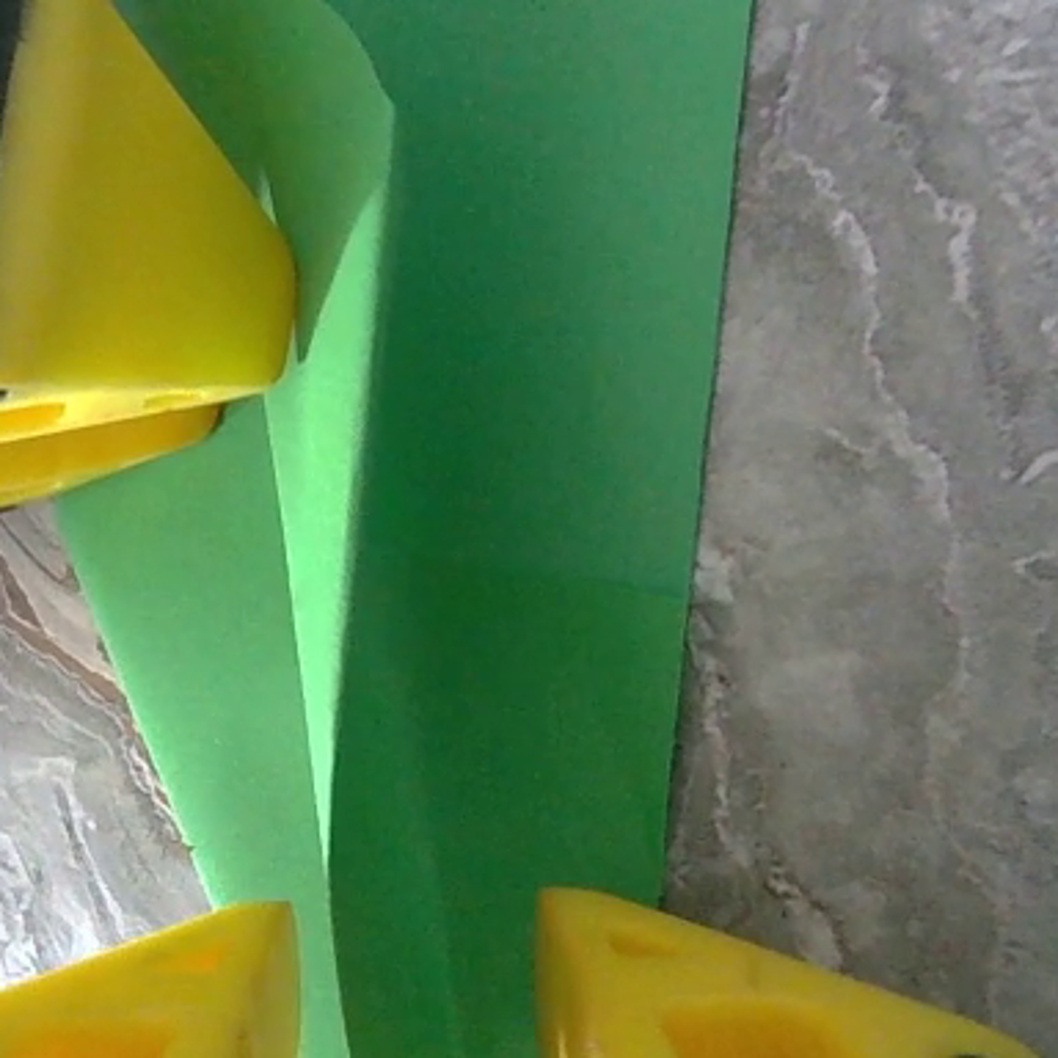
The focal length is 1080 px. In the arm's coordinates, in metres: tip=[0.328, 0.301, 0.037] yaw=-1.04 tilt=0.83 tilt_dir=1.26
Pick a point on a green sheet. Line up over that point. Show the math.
Green sheet: pixel (392, 607)
Spot straight below the gripper: (525, 912)
Error right in the image: about -0.013 m
Error up in the image: about 0.031 m
Image right, in the arm's axes = (cos(yaw), sin(yaw)) = (cos(-1.04), sin(-1.04)) = (0.506, -0.862)
Image up, in the arm's axes = (-sin(yaw), cos(yaw)) = (0.862, 0.506)
Move = error right * image right + error up * image up = -0.013 * (0.506, -0.862) + 0.031 * (0.862, 0.506) = (0.020, 0.027) m
New position = tip + move = (0.328, 0.301) + (0.020, 0.027) = (0.348, 0.328) m
Length of the move = sqrt(0.020^2 + 0.027^2) = 0.034 m
Lined up already (within 0.02 m)? 0.034 >= 0.02, so no
